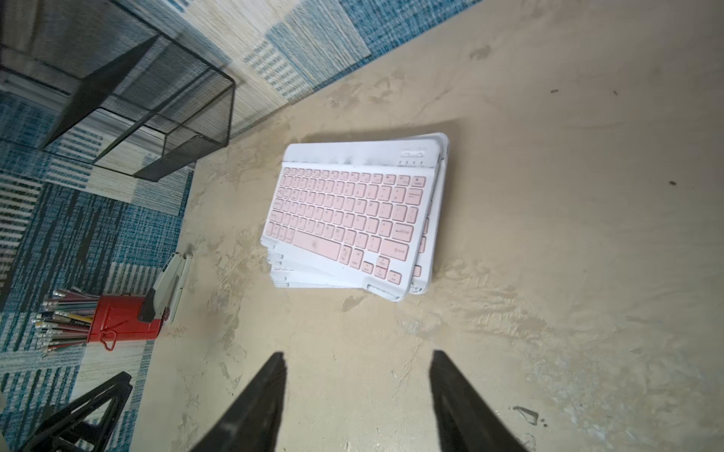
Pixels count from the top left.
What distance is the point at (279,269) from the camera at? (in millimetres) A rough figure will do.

roughly 385 mm

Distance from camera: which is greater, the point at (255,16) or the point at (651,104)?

the point at (255,16)

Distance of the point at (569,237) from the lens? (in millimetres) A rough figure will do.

roughly 206 mm

